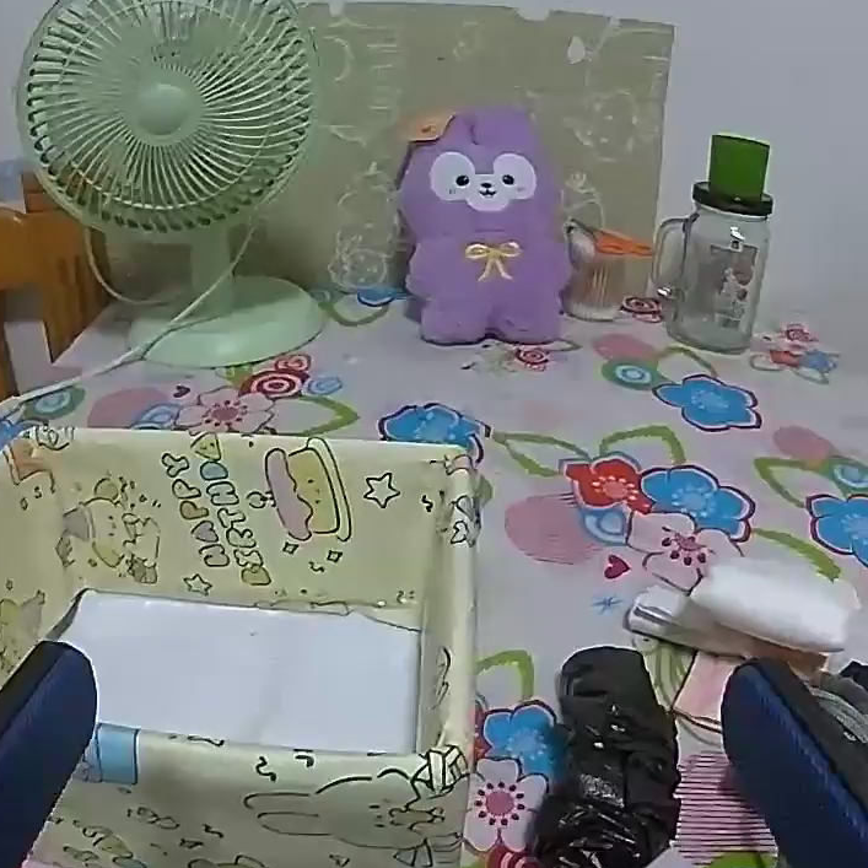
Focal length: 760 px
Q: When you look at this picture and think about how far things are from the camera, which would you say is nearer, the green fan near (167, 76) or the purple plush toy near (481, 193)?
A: The green fan.
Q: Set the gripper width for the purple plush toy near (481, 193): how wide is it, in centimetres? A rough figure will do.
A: Approximately 13 cm.
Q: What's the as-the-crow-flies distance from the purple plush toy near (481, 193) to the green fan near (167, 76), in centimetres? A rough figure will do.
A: Approximately 28 cm.
